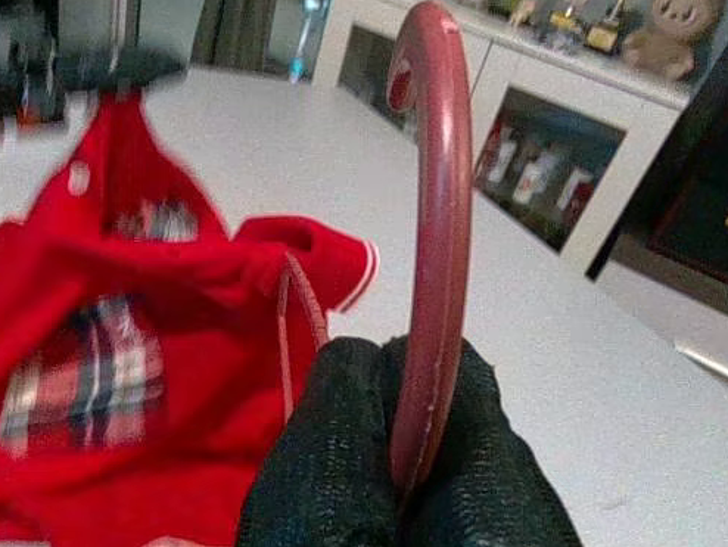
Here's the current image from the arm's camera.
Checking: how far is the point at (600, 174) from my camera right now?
Seen from the camera, the point at (600, 174) lies at a depth of 1190 mm.
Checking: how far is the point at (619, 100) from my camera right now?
Seen from the camera, the point at (619, 100) lies at a depth of 1101 mm.
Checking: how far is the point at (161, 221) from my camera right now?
Seen from the camera, the point at (161, 221) lies at a depth of 418 mm.
